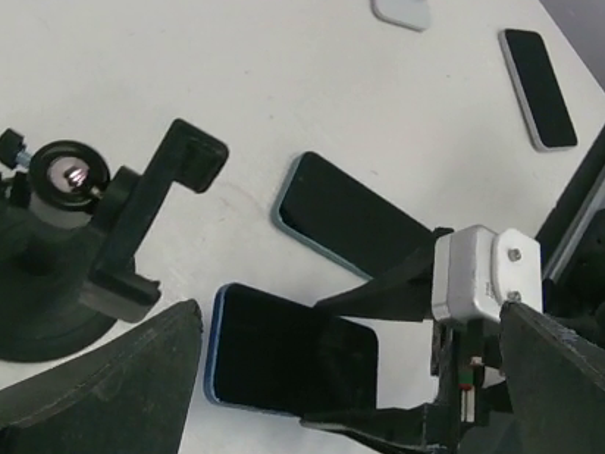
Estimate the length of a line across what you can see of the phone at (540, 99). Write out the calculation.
Real span: about 14.4 cm
Edges: (518, 30), (557, 149)
Apparent span = sqrt((557 - 518)^2 + (149 - 30)^2) = 125 px
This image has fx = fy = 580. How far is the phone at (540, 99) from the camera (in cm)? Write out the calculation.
Depth = focal length * real span / apparent span = 580 * 14.4 / 125 = 66.8 cm
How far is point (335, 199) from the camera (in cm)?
46.5
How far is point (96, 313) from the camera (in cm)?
35.0
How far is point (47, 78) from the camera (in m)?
0.376
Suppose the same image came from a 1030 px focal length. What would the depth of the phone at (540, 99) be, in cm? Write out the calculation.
Depth = focal length * real span / apparent span = 1030 * 14.4 / 125 = 118.7 cm
